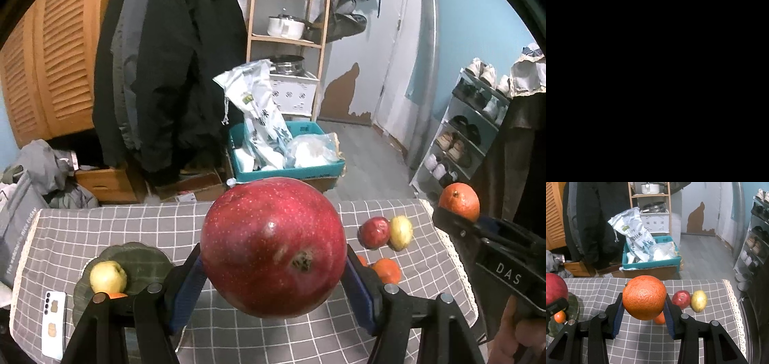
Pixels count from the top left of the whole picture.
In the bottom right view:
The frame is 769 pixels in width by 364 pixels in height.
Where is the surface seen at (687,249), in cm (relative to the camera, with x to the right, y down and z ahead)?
(40.1, -29.2, 131.0)

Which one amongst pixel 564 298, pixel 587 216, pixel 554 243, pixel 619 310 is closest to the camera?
pixel 619 310

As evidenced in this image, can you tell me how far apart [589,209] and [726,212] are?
1788 mm

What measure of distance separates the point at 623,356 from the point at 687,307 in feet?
0.954

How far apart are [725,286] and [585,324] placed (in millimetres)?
505

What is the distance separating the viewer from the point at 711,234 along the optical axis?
1625 mm

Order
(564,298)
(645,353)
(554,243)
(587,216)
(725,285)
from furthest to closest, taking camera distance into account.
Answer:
(554,243), (587,216), (725,285), (645,353), (564,298)

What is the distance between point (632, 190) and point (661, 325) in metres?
0.944

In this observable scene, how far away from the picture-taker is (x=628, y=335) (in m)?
0.305

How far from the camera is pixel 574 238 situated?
540 millimetres

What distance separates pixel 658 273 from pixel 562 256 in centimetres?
105.2

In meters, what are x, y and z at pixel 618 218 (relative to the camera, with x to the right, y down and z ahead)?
(-0.211, -0.308, 0.510)

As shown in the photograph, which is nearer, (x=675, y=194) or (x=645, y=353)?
(x=645, y=353)

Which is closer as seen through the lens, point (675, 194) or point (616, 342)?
point (616, 342)

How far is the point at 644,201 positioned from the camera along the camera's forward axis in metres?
0.869

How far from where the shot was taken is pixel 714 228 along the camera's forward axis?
1554 millimetres

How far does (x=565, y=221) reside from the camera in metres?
0.462

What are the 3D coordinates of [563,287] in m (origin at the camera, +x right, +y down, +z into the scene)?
(-0.151, 0.025, 0.119)

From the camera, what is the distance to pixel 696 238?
5.112 feet

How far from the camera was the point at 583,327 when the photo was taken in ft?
0.187

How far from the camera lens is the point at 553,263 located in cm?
61.0

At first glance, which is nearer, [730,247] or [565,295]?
[565,295]
